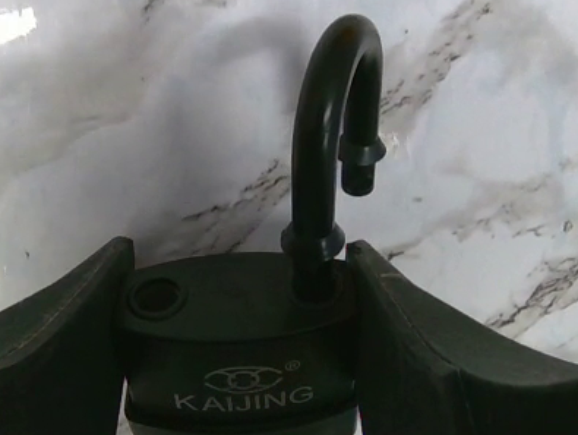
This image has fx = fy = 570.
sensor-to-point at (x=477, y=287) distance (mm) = 195
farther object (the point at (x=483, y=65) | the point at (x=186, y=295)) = point at (x=483, y=65)
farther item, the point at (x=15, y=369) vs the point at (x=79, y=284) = point at (x=79, y=284)
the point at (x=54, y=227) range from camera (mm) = 145
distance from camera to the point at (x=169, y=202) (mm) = 152
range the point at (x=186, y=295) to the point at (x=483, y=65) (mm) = 107
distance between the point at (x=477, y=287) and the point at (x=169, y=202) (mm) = 108
